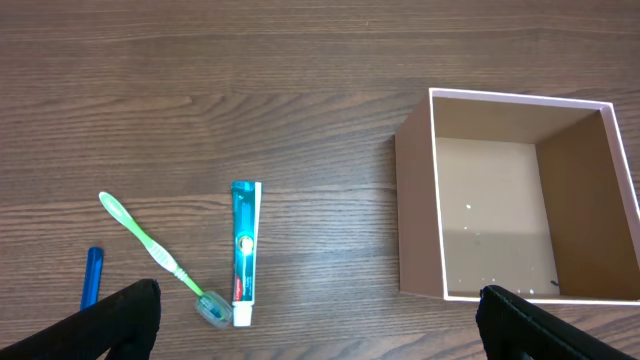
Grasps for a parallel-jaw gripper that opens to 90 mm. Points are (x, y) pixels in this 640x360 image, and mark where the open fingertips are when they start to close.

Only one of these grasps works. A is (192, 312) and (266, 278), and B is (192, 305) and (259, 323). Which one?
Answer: A

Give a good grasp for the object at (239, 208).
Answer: [[224, 246], [267, 253]]

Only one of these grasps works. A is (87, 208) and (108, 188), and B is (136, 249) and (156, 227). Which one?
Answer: B

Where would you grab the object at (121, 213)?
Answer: [[135, 249], [158, 227]]

